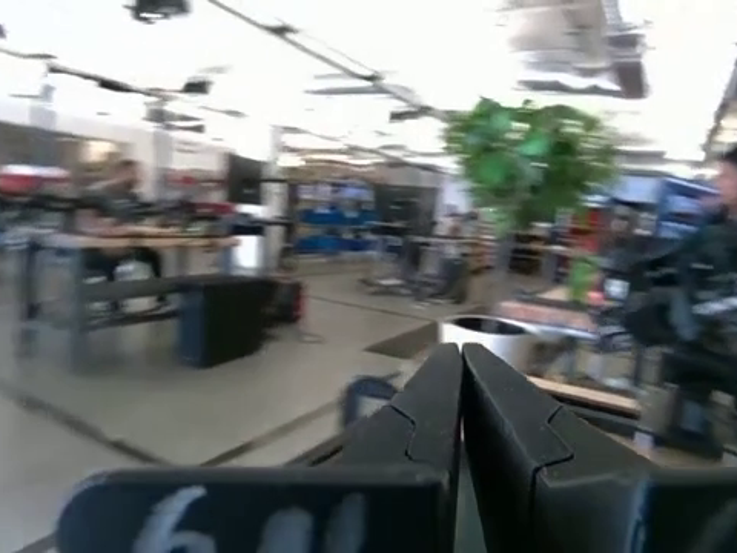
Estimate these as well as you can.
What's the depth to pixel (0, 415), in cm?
287.7 centimetres.
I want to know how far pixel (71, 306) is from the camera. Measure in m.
3.545 metres.
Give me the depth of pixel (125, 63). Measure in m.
4.668 metres.
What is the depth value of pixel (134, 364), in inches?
150.5 inches.
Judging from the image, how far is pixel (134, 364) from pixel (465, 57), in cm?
368.5 centimetres.
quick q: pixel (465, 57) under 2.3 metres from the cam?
No.
